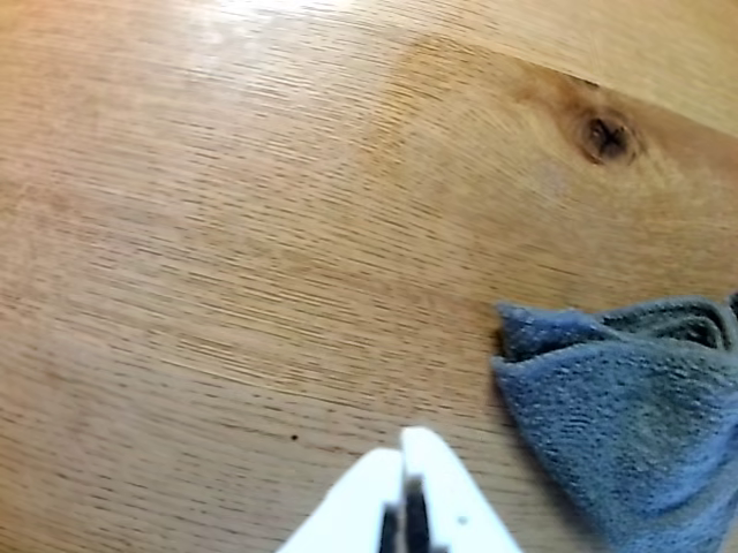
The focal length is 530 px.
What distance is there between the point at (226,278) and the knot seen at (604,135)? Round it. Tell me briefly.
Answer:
Close to 0.11 m.
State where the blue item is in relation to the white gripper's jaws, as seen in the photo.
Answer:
To the right of the jaws
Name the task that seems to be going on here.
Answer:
Possibly picking up or folding a cloth
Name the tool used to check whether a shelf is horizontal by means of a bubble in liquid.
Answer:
A spirit level
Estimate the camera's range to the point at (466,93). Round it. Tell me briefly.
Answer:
Its depth is about 0.14 m.
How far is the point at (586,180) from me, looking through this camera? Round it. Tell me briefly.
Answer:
I'd estimate 0.14 m.
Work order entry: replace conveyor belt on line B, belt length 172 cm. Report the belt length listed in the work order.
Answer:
The listed belt length is 172 cm.
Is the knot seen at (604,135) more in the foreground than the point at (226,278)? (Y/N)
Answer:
N.
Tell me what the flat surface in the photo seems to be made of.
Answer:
It seems to be made of wood.
